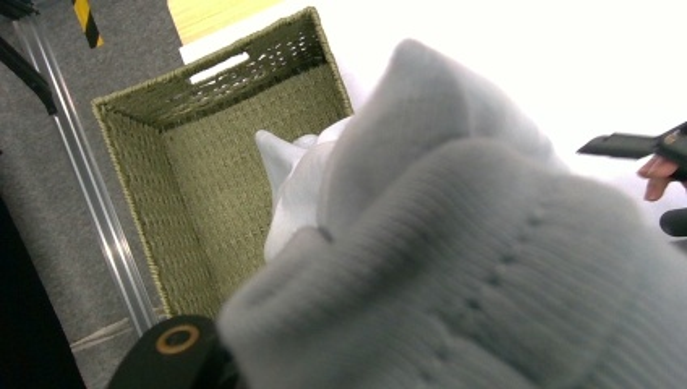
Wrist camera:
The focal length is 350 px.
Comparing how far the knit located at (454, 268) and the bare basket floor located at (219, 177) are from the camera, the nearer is the knit.
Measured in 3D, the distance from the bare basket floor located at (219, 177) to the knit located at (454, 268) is 17.8 inches.
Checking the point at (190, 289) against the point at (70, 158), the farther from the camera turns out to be the point at (70, 158).
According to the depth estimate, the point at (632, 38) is 17.1 inches from the camera.
